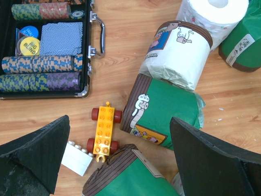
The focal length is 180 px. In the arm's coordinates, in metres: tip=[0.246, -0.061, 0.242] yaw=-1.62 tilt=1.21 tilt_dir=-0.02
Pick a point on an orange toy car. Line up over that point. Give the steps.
Orange toy car: pixel (105, 128)
Where the gripper would land: (125, 142)
Offset right in the image ≈ -0.040 m
Offset up in the image ≈ 0.024 m
Image right, in the arm's axes = (cos(yaw), sin(yaw)) = (cos(-1.62), sin(-1.62)) = (-0.049, -0.999)
Image up, in the arm's axes = (-sin(yaw), cos(yaw)) = (0.999, -0.049)
Move = offset right × image right + offset up × image up = -0.040 × (-0.049, -0.999) + 0.024 × (0.999, -0.049) = (0.026, 0.039) m
New position = tip + move = (0.246, -0.061) + (0.026, 0.039) = (0.272, -0.022) m
Length of the move = √(0.026² + 0.039²) = 0.047 m
Already lined up (within 0.02 m)? 0.047 ≥ 0.02, so no
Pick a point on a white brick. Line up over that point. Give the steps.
White brick: pixel (76, 158)
Where the gripper would land: (125, 142)
Offset right in the image ≈ -0.094 m
Offset up in the image ≈ -0.033 m
Image right, in the arm's axes = (cos(yaw), sin(yaw)) = (cos(-1.62), sin(-1.62)) = (-0.049, -0.999)
Image up, in the arm's axes = (-sin(yaw), cos(yaw)) = (0.999, -0.049)
Move = offset right × image right + offset up × image up = -0.094 × (-0.049, -0.999) + (-0.033) × (0.999, -0.049) = (-0.028, 0.096) m
New position = tip + move = (0.246, -0.061) + (-0.028, 0.096) = (0.218, 0.035) m
Length of the move = √((-0.028)² + 0.096²) = 0.100 m
Already lined up (within 0.02 m)? 0.100 ≥ 0.02, so no
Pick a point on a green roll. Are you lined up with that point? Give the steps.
Green roll: pixel (136, 175)
Where the gripper would land: (125, 142)
Offset right in the image ≈ 0.019 m
Offset up in the image ≈ -0.055 m
Image right, in the arm's axes = (cos(yaw), sin(yaw)) = (cos(-1.62), sin(-1.62)) = (-0.049, -0.999)
Image up, in the arm's axes = (-sin(yaw), cos(yaw)) = (0.999, -0.049)
Move = offset right × image right + offset up × image up = 0.019 × (-0.049, -0.999) + (-0.055) × (0.999, -0.049) = (-0.056, -0.016) m
New position = tip + move = (0.246, -0.061) + (-0.056, -0.016) = (0.190, -0.077) m
Length of the move = √((-0.056)² + (-0.016)²) = 0.058 m
Lined up (within 0.02 m)? 0.058 ≥ 0.02, so no
